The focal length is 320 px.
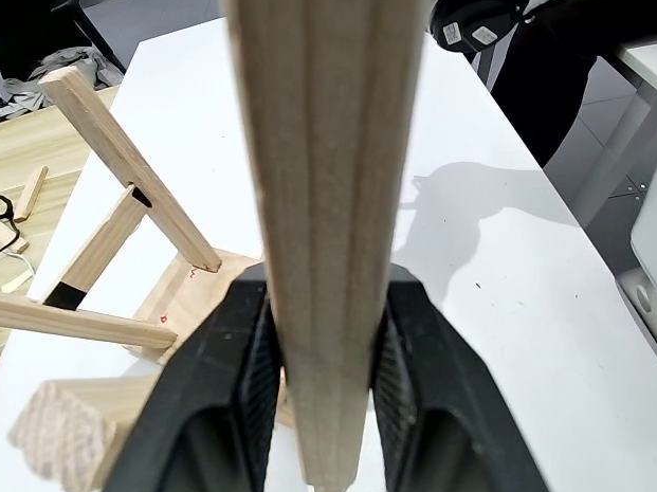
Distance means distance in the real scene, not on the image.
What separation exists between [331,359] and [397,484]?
0.085 ft

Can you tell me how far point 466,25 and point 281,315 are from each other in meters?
0.30

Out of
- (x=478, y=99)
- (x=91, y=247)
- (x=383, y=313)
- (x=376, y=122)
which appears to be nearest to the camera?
(x=376, y=122)

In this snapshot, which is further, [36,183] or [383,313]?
[36,183]

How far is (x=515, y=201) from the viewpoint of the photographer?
0.38 meters

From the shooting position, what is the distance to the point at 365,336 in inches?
2.61

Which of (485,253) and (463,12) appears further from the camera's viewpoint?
(485,253)

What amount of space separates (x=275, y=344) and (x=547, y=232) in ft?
1.21

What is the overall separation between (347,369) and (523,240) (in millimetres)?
342

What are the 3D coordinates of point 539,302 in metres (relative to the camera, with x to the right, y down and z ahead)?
(0.201, 0.054, 0.306)

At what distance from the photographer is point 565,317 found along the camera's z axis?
29.3 centimetres

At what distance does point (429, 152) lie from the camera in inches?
17.48

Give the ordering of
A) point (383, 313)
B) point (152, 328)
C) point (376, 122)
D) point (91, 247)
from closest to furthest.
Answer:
point (376, 122)
point (383, 313)
point (91, 247)
point (152, 328)

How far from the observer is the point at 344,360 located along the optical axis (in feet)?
0.23

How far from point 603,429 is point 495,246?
0.18 m

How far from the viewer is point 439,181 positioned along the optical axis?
0.41 metres

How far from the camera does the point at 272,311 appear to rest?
6.7 centimetres

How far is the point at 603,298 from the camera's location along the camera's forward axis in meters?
0.29

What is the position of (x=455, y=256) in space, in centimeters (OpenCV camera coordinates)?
(13.9, 1.2, 35.1)

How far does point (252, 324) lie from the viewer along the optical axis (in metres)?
0.06

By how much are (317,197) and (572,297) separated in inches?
13.60

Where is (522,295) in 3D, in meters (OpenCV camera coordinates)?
(0.189, 0.049, 0.313)

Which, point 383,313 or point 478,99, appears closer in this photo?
point 383,313
